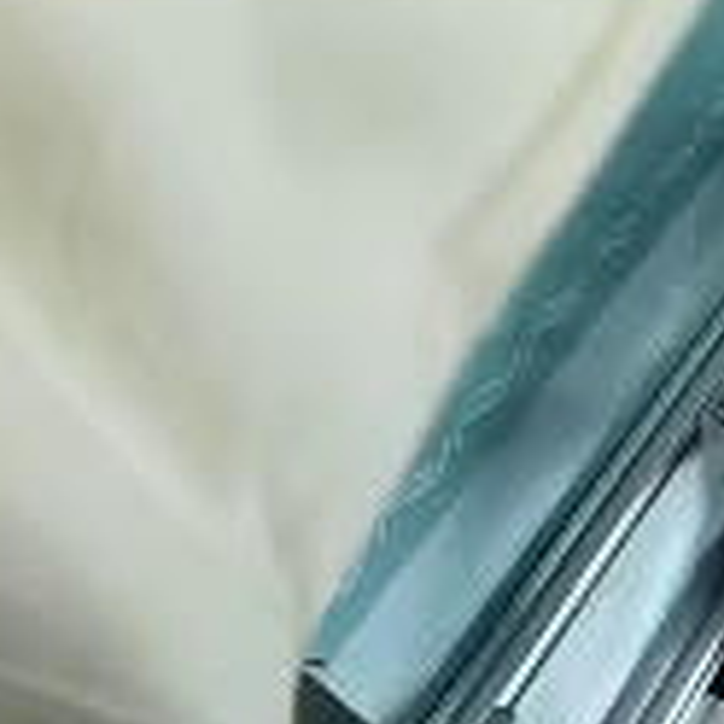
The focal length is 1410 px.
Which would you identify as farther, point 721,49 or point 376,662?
point 721,49

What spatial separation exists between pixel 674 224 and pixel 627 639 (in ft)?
0.514

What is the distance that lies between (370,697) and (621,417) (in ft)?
0.438

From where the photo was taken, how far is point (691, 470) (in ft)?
1.564

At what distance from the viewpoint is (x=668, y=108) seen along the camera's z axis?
1.321 feet

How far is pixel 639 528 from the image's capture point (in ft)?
1.456

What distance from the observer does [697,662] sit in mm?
541

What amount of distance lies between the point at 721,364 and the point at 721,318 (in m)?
0.018

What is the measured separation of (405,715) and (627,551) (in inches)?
4.09

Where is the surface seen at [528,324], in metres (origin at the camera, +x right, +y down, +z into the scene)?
(0.043, -0.010, 0.369)

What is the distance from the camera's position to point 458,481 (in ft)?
1.186

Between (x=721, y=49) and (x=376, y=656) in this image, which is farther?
(x=721, y=49)

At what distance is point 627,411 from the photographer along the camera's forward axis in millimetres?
442

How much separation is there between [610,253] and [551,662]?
12.1cm

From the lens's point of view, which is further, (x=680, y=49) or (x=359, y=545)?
(x=680, y=49)

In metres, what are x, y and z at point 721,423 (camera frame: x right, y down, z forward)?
(0.114, 0.020, 0.455)

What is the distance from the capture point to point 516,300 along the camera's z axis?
359mm

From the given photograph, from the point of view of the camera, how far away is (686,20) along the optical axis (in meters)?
0.396

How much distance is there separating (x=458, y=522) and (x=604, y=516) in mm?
78

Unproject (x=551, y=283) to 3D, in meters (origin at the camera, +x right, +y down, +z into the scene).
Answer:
(0.049, -0.020, 0.373)

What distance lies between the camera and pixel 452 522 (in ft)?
1.198
